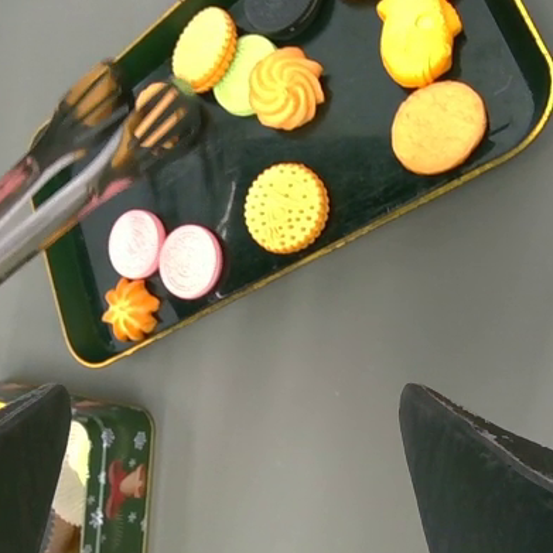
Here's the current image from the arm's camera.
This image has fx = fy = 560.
Prompt: What gripper opening do I need for the orange swirl at x=286, y=91?
[a] 2.2 centimetres
[b] 3.8 centimetres
Response: b

